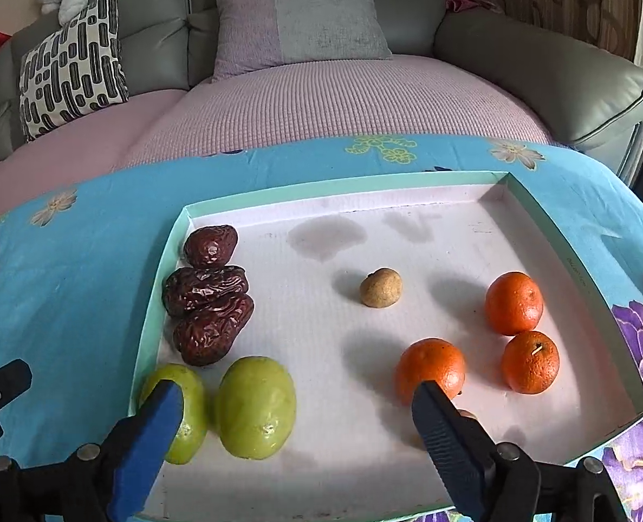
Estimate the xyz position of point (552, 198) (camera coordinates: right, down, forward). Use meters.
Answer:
(0.237, -0.070, 0.277)

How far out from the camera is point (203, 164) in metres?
0.352

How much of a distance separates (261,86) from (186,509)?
598 mm

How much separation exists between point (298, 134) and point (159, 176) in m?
0.183

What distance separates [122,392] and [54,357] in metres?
0.084

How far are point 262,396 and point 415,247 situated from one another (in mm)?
157

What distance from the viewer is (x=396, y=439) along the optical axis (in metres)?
0.146

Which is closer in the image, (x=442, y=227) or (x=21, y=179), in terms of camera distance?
(x=442, y=227)

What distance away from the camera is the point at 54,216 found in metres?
0.325

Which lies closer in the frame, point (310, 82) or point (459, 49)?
point (310, 82)

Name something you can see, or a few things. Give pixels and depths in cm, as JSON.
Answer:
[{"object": "tray", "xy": [567, 259], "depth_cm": 19.5}]

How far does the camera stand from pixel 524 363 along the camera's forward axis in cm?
14.2

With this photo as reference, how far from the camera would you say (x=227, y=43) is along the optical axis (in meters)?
0.614

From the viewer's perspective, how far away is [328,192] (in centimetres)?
26.0

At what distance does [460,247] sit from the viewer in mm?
235

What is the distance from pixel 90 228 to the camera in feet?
0.968

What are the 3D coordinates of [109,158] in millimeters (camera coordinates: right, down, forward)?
(-375, -196, 492)

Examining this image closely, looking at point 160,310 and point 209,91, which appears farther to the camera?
point 209,91
